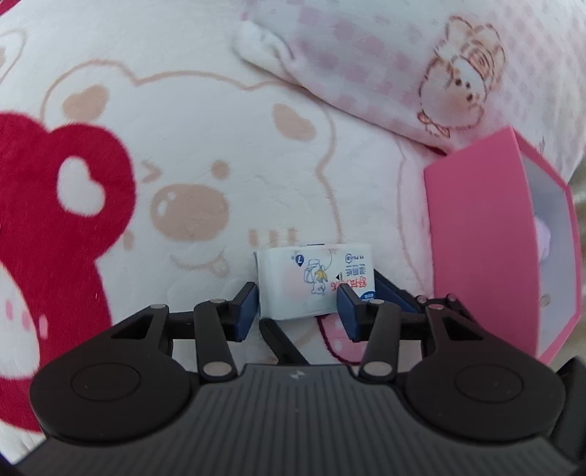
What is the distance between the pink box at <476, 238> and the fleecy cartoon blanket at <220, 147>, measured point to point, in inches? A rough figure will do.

About 8in.

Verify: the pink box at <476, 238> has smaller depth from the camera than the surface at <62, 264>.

Nope.

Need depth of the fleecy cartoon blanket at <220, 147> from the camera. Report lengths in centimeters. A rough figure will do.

17cm.

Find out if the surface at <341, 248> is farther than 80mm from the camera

Yep.

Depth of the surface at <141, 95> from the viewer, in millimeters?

147mm or so.

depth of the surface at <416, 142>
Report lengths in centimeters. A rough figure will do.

25cm.

